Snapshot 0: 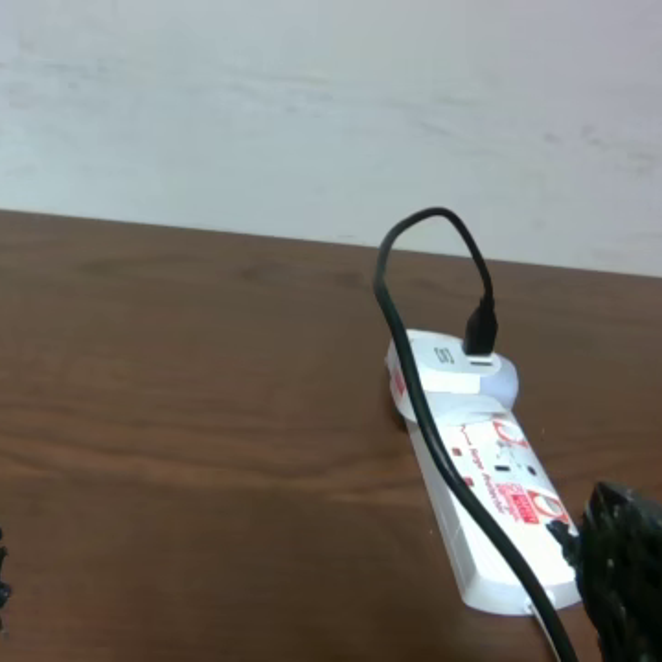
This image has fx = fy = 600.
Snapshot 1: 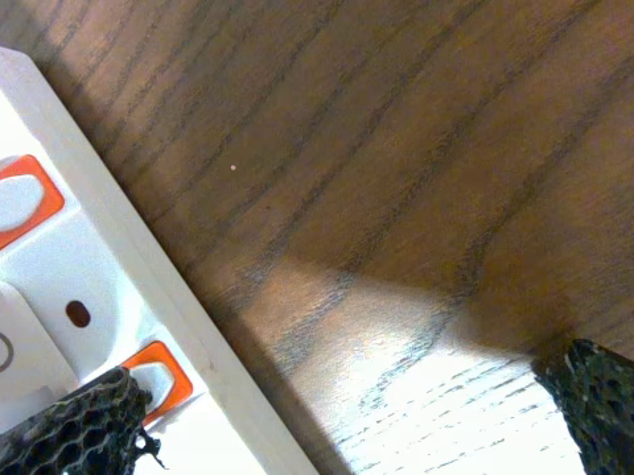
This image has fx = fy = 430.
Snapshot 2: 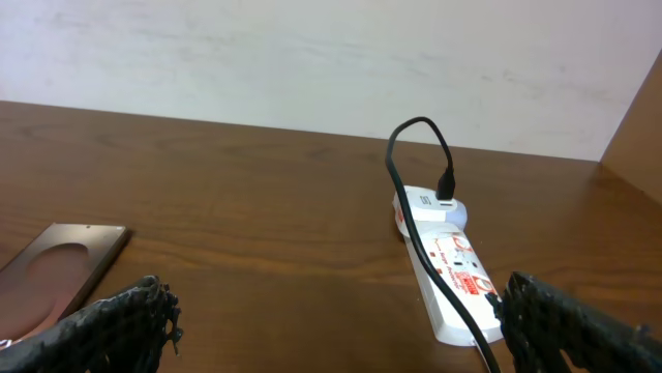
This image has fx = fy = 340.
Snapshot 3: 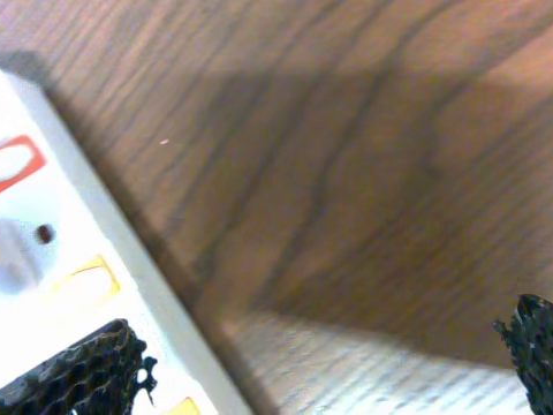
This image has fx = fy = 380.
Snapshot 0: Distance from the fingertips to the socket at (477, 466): 9.4 inches.
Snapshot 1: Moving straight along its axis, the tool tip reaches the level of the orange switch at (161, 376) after 0.2 inches.
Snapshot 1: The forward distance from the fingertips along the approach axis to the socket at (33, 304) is 0.5 inches.
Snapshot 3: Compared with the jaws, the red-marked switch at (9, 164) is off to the left.
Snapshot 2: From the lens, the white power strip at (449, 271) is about 11.7 inches away.
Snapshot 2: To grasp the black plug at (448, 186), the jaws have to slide right.
